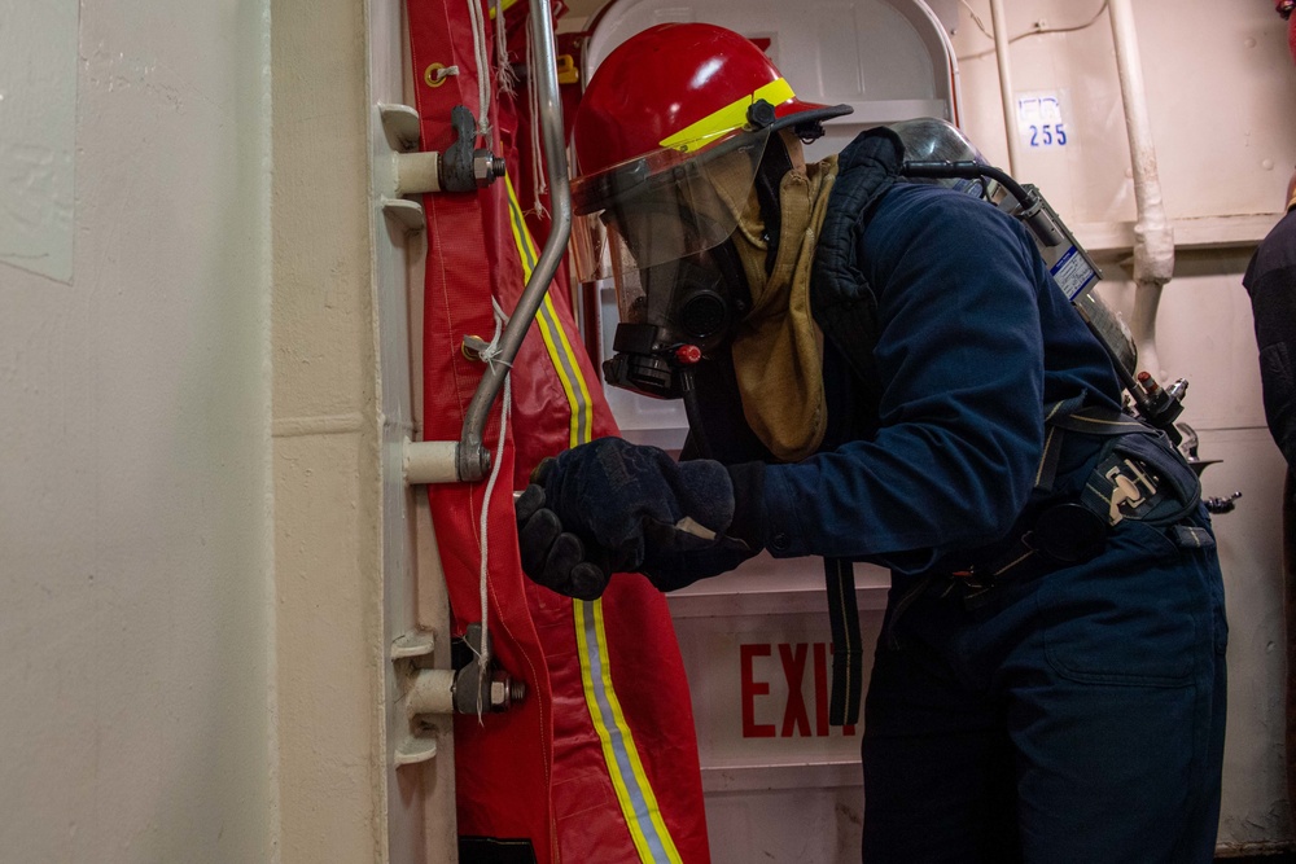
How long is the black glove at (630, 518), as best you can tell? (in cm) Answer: 23.9 cm
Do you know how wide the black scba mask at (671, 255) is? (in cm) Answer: 19.0 cm
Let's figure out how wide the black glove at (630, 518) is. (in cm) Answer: 12.6 cm
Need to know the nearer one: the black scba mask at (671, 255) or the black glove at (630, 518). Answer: the black glove
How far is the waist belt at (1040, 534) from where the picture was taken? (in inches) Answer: 50.5 in
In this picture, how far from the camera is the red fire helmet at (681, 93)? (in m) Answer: 1.410 m
